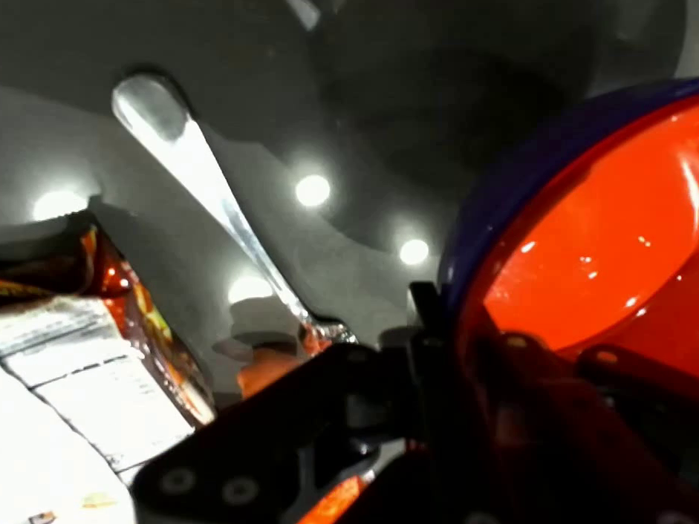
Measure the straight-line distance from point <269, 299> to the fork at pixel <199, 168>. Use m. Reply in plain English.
Roughly 0.075 metres.
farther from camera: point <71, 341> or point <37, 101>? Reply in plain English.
Point <71, 341> is the more distant one.
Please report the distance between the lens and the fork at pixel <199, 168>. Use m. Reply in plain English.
Roughly 0.189 metres.
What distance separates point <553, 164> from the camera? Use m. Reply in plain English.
That's 0.125 metres.
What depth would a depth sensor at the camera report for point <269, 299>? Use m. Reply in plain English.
About 0.244 metres.
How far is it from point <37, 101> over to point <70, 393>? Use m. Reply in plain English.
Just about 0.105 metres.
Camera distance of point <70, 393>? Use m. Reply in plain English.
Approximately 0.202 metres.
